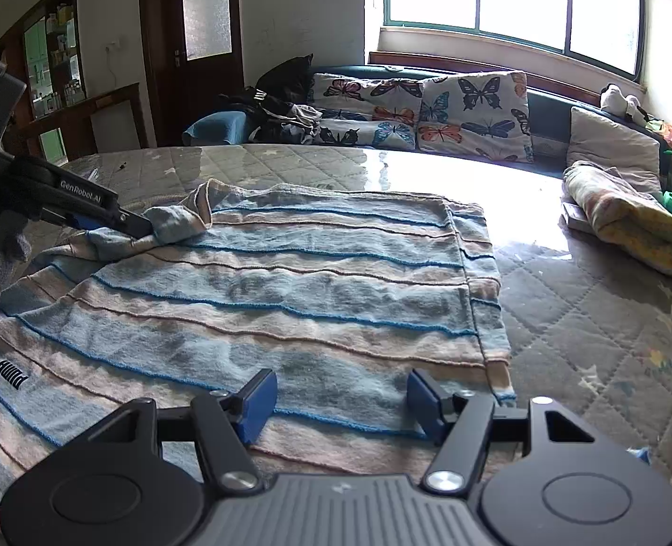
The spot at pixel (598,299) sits twenty-one centimetres from the camera.
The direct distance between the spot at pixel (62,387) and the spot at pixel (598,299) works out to thirty-seven centimetres.
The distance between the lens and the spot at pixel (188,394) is sixteen centimetres.
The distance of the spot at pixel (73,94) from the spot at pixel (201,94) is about one hundred twenty-one centimetres.
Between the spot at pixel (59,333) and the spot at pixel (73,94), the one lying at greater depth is the spot at pixel (73,94).
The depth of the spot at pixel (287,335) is nineteen centimetres.
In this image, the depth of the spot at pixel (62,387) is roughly sixteen centimetres.
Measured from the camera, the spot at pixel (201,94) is two hundred eighteen centimetres away.
